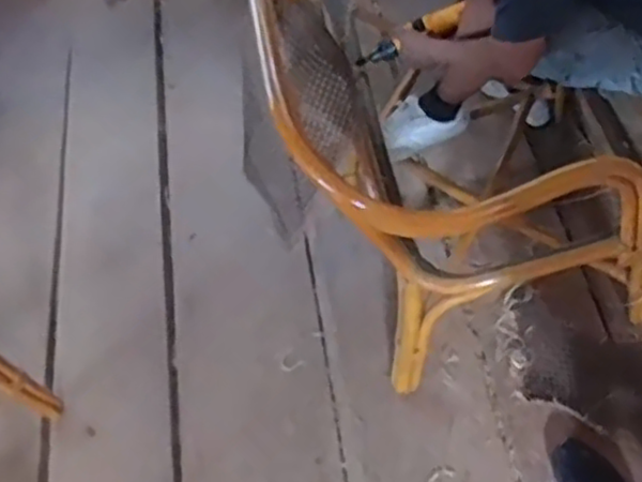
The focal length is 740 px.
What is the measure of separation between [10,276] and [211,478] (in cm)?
71.3

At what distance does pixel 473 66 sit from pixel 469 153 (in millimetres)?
440

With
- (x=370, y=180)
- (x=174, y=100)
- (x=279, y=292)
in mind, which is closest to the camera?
(x=370, y=180)

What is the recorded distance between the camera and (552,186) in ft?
3.063

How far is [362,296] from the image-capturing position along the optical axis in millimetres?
1558

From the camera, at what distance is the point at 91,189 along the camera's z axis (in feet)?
6.540

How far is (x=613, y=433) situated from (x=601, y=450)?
0.038m

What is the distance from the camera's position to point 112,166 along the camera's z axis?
202.7 cm

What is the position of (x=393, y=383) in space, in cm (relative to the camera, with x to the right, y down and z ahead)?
(14.3, 27.0, 142.8)

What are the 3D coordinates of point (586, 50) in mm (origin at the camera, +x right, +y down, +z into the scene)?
(458, -330, 1196)

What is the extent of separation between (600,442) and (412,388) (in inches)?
14.24

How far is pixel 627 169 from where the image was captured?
925 mm

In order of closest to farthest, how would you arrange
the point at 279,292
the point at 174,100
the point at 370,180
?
1. the point at 370,180
2. the point at 279,292
3. the point at 174,100

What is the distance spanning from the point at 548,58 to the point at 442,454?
0.747 m

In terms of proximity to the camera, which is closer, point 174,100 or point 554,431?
point 554,431

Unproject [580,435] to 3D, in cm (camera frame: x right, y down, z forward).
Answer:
(46.7, 35.3, 129.4)

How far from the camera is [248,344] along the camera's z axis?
1588mm

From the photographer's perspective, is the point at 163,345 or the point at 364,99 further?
the point at 163,345

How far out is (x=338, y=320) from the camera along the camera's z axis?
1.560m

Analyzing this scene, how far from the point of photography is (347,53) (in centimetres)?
143.4

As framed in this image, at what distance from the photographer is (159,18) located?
2167 millimetres

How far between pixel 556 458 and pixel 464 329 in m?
0.335
